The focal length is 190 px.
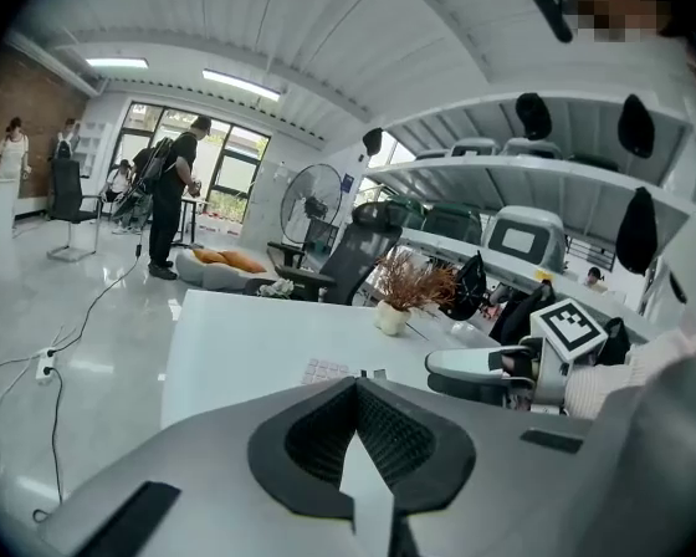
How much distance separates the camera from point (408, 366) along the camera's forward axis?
0.391 metres

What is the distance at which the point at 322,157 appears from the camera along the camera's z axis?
3.949m

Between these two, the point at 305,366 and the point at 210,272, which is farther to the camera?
the point at 210,272

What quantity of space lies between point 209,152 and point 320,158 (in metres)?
2.431

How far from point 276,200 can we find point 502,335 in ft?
13.644

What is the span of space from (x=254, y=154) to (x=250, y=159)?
142 mm

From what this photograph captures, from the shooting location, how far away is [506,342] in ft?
1.483

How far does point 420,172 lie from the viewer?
104.6 cm

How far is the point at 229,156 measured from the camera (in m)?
3.309

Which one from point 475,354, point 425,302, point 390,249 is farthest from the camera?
point 390,249

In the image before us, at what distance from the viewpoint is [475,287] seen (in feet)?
1.953

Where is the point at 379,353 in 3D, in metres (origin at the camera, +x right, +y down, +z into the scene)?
(0.072, 0.171, 0.404)

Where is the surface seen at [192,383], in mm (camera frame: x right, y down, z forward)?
(-195, 128, 174)

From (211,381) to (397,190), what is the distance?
1.752 m

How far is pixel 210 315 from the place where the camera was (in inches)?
12.31

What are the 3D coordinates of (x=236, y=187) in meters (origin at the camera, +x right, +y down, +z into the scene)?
(-2.423, -2.027, 3.580)

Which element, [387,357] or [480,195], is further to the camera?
[480,195]

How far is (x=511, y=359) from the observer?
143mm

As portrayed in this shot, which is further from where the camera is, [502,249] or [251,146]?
[251,146]

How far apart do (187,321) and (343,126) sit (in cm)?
406.5

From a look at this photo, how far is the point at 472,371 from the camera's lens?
0.151 metres

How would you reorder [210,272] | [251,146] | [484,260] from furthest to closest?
[251,146] → [210,272] → [484,260]

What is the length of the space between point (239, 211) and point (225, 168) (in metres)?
1.030
